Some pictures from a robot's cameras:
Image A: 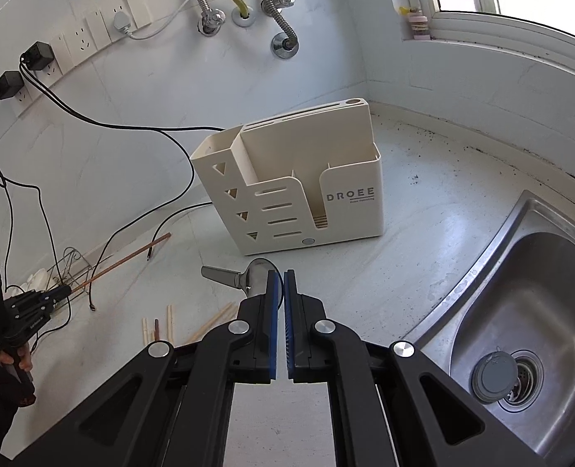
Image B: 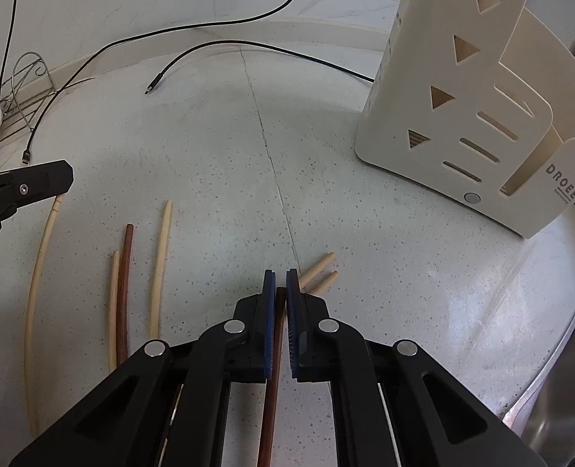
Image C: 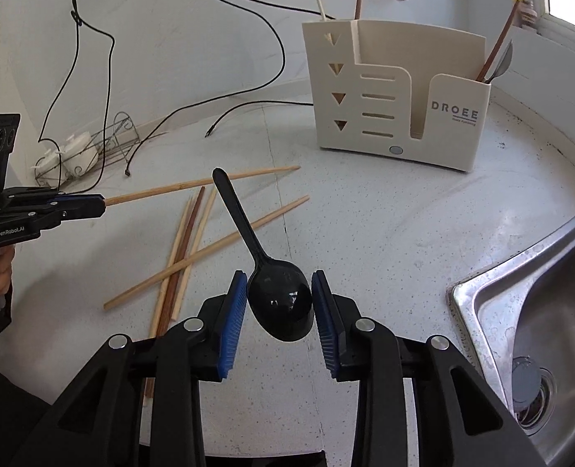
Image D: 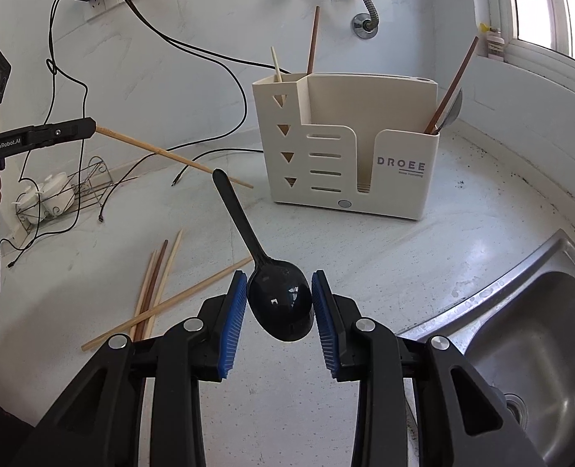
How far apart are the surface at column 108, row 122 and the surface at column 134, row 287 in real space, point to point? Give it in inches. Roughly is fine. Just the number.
16
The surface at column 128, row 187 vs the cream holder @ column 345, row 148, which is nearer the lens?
cream holder @ column 345, row 148
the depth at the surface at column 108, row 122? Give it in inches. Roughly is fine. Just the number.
17
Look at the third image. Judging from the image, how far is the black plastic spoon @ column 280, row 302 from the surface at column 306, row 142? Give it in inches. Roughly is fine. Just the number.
11
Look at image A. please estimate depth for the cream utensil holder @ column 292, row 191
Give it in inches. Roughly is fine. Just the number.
11
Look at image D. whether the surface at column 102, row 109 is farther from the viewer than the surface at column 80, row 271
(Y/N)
Y.
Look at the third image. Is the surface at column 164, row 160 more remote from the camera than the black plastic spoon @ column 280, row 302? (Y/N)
Y.
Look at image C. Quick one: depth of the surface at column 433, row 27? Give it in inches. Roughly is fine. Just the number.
7
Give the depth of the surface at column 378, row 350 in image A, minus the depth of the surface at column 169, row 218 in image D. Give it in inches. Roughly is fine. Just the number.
-12
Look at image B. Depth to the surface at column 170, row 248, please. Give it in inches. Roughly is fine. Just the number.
6
